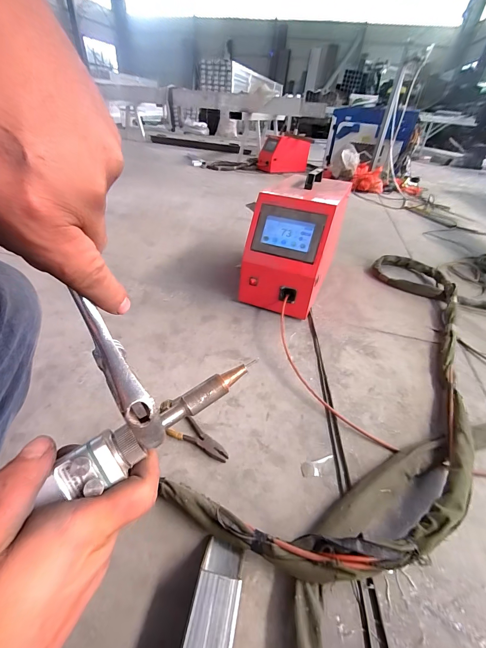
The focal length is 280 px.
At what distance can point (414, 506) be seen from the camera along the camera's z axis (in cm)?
52.8

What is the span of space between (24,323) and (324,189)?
1015 mm

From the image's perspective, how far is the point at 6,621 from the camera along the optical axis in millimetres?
119

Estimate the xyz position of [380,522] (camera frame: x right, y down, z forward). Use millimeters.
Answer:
(239, 346, 489)

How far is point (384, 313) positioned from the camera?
103.3cm

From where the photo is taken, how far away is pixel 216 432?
1.998 feet

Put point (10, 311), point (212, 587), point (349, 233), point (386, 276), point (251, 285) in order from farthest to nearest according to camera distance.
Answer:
point (349, 233) → point (386, 276) → point (251, 285) → point (212, 587) → point (10, 311)

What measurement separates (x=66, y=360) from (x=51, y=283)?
0.694 ft

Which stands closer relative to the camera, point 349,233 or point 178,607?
point 178,607

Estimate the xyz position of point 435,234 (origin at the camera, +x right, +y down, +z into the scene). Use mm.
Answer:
(1276, -597, 1856)

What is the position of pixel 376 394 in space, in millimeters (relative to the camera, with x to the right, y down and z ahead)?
(348, 183, 732)

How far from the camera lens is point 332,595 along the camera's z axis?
421mm

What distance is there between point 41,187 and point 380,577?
25.16 inches

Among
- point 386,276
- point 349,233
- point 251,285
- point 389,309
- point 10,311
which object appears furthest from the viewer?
point 349,233

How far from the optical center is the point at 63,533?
14.1 cm

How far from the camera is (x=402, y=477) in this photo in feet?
1.775

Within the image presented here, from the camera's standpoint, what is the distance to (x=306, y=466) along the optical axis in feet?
1.856

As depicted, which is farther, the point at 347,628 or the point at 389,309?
the point at 389,309

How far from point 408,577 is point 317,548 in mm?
170

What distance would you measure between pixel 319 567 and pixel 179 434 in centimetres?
32.9

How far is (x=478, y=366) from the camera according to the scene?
2.766 feet

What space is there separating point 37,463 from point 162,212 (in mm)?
1903

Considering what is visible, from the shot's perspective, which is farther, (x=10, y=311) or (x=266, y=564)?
(x=266, y=564)
